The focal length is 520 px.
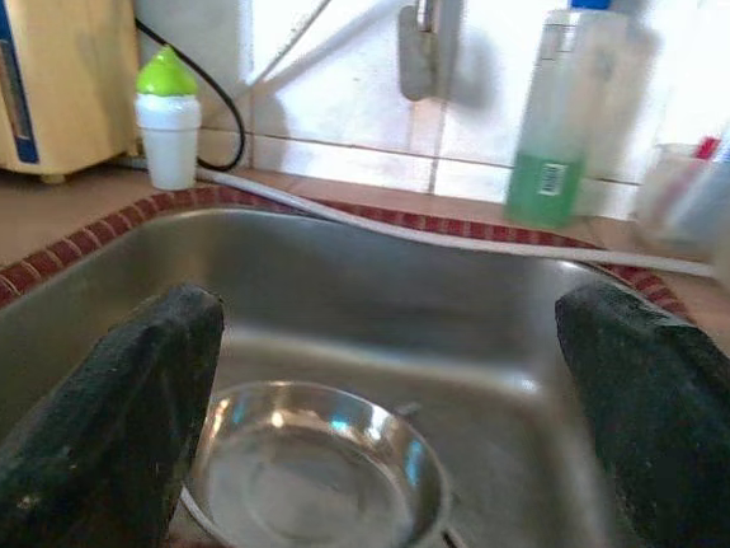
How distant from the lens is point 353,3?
45.7 cm

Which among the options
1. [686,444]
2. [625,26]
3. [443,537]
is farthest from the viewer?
[625,26]

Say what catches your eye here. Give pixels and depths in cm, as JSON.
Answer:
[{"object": "steel bowl", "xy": [314, 472], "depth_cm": 33.2}]

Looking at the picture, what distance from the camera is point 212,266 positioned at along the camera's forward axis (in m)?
0.463

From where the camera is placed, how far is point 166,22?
0.490 metres

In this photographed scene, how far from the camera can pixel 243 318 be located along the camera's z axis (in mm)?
486

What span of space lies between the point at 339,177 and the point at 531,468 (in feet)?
1.061

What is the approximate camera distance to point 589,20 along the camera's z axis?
395mm

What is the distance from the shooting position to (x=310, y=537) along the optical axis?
0.289 m

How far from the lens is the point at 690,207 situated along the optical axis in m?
0.410

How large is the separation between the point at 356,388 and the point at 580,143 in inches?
11.22

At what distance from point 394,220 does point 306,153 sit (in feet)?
0.441

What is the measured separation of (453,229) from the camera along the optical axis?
1.467ft

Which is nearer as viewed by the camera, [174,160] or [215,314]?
[215,314]

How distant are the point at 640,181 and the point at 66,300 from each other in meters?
0.497

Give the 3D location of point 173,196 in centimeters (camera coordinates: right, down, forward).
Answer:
(-17.1, -6.9, 44.9)

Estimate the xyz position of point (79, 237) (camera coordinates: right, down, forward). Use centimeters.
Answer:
(-20.5, -2.7, 35.8)

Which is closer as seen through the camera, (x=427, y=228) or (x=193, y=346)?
(x=193, y=346)
